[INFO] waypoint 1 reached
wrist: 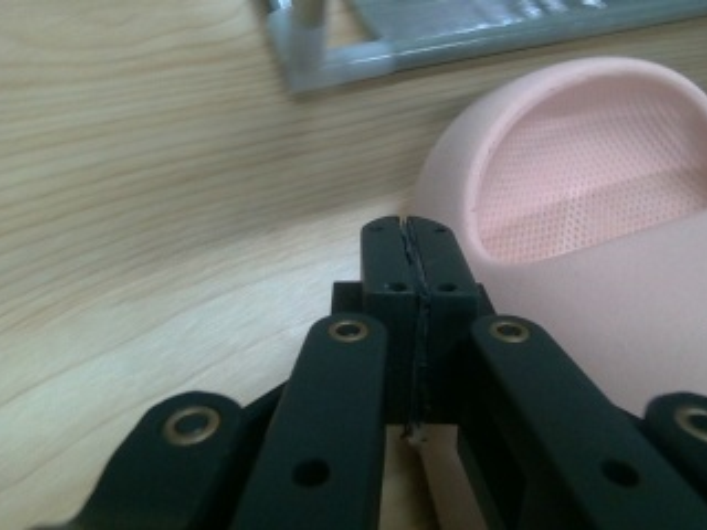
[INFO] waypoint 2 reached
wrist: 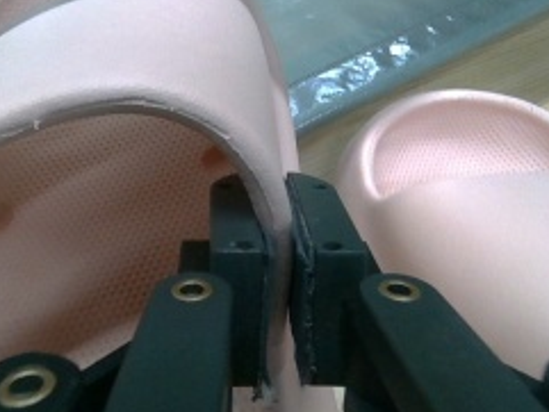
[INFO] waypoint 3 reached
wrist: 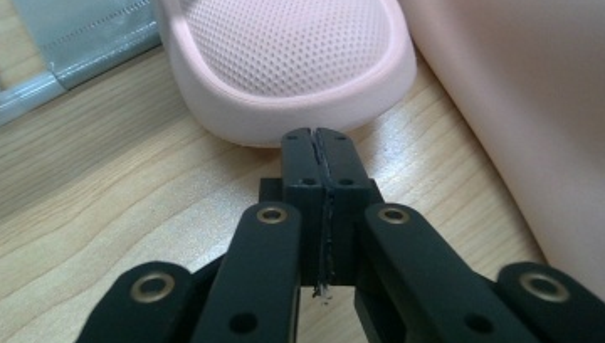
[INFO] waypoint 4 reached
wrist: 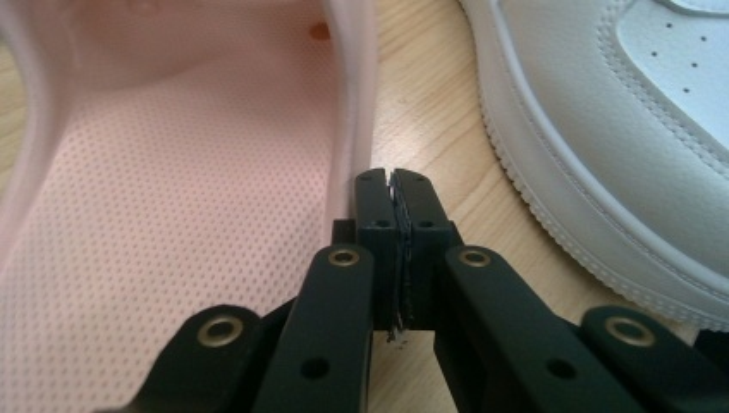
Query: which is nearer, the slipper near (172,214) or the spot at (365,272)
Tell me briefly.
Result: That's the spot at (365,272).
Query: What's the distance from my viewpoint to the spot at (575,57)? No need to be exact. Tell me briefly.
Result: Looks like 4 in.
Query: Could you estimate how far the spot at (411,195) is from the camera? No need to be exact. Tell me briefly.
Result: The depth is 4 in.
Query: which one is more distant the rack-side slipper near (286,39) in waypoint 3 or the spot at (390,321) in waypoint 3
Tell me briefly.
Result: Farther: the rack-side slipper near (286,39) in waypoint 3
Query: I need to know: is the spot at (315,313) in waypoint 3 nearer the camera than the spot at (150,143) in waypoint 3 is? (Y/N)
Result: Y
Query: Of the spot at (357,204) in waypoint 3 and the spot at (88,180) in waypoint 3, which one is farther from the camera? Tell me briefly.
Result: The spot at (88,180) in waypoint 3 is further.
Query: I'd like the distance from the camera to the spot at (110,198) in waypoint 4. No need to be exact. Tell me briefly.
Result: Somewhere near 5 in.
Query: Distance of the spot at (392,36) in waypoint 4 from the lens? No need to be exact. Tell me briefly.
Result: I'd estimate 7 in.
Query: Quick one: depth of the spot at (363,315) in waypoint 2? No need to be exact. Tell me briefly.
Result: Its depth is about 3 in.
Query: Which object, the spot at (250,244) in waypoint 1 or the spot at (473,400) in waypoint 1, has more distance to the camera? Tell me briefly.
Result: The farther one is the spot at (250,244) in waypoint 1.
